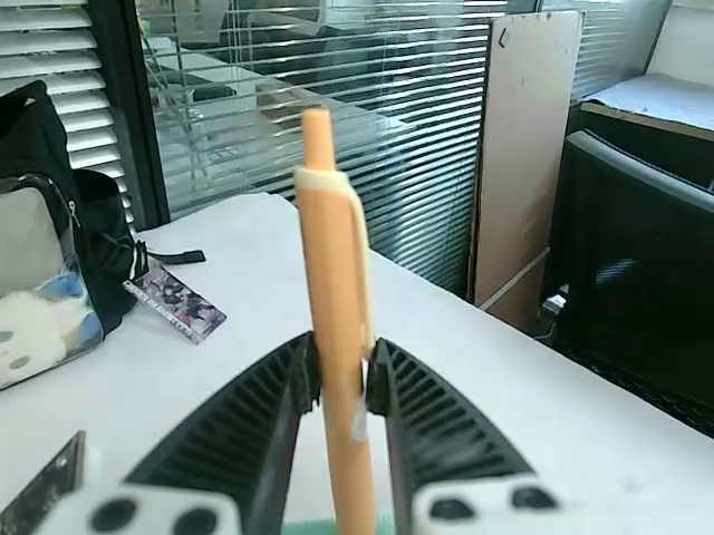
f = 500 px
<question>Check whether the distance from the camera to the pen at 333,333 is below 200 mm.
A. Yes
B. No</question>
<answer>A</answer>
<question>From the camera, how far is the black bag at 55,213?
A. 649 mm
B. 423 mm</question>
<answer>B</answer>
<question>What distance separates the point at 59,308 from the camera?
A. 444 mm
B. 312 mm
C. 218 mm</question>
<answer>A</answer>
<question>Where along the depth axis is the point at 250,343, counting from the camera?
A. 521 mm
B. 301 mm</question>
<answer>A</answer>
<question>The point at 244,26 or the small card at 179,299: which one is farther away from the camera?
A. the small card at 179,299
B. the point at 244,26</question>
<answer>B</answer>
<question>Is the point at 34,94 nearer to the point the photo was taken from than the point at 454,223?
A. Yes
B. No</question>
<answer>A</answer>
